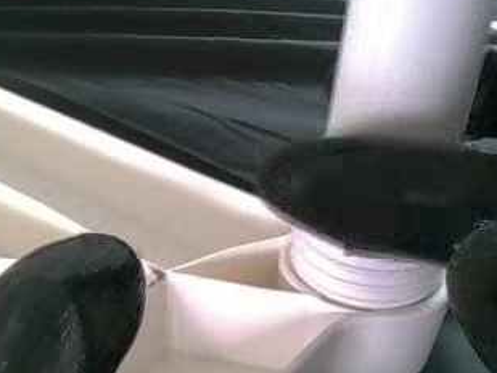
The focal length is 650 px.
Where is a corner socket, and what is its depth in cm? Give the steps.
Pixel: (369, 298)
Edges: (279, 256), (430, 296)
Apparent span = sqrt((430 - 279)^2 + (296 - 256)^2) = 156 px
Real span ≈ 4.5 cm
Depth = focal length * real span / apparent span = 650 * 4.5 / 156 = 18.8 cm
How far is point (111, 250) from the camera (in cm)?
9.2
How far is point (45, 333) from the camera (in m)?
0.068
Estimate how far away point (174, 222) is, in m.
0.240
